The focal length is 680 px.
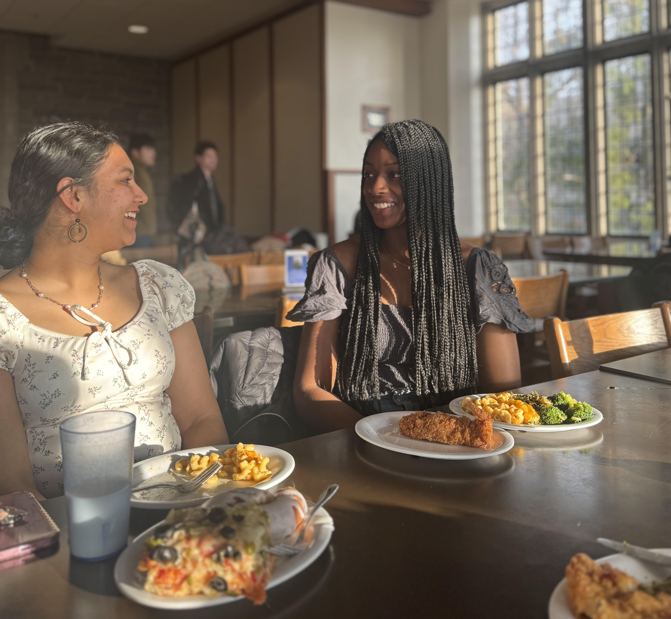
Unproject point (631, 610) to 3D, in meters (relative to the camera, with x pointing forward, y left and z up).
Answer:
(0.59, -0.26, -0.26)

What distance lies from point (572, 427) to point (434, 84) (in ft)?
26.4

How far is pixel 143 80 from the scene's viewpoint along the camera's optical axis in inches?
416

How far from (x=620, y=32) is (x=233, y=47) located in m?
5.05

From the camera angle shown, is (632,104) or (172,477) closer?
(172,477)

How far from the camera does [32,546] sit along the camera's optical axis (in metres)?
0.77

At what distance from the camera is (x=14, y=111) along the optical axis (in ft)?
30.9

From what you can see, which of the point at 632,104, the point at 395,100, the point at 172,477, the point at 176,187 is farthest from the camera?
the point at 395,100

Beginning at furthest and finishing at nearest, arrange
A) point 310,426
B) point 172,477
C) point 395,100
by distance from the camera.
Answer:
point 395,100 > point 310,426 > point 172,477

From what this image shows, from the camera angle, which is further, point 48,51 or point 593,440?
point 48,51

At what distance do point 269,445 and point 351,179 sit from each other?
23.6 feet

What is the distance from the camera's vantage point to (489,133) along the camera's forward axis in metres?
8.56

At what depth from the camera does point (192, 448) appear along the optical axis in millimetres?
1182

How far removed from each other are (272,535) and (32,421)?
0.76m

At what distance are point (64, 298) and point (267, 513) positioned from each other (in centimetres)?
80

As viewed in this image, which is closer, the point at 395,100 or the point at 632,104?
the point at 632,104

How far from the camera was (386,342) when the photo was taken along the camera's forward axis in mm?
1769

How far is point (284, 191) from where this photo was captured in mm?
8836

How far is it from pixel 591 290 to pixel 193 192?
3.28 metres

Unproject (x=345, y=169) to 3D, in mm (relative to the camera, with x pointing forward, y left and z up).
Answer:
(8188, -119, 1680)

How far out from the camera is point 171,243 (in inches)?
282

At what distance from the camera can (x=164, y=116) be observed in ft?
35.5

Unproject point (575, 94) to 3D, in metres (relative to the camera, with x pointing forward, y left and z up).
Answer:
(7.65, -2.69, 2.42)
